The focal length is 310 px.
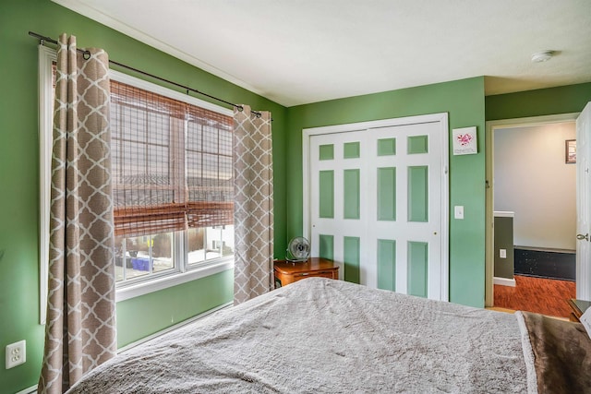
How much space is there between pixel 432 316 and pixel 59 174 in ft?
6.84

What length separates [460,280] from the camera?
3.03m

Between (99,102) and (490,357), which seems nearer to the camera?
(490,357)

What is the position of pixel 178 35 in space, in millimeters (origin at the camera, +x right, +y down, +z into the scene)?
(-833, -1152, 2211)

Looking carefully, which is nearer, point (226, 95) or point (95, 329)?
point (95, 329)

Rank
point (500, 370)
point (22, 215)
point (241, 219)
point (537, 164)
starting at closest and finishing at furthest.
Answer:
point (500, 370)
point (22, 215)
point (241, 219)
point (537, 164)

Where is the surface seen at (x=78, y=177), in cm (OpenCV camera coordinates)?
(-125, -11, 179)

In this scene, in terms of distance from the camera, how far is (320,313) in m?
1.57

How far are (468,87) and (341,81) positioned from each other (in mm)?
1211

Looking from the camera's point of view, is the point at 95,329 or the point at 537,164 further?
the point at 537,164

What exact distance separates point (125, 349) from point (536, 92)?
4438mm

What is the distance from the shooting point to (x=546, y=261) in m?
4.86

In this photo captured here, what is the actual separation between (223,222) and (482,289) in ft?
8.28

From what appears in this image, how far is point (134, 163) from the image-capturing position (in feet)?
7.14

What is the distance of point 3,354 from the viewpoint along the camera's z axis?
1606mm

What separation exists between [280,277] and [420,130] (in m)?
2.12

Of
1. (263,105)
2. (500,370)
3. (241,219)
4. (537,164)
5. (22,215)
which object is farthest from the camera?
(537,164)

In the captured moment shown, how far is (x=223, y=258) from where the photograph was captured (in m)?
3.02

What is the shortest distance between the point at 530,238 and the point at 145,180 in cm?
603

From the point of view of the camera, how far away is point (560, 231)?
5129mm

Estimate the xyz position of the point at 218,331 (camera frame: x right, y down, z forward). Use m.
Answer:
(-0.33, 0.57, 1.32)

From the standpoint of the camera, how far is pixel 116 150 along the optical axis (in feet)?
6.82

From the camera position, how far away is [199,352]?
1156 millimetres
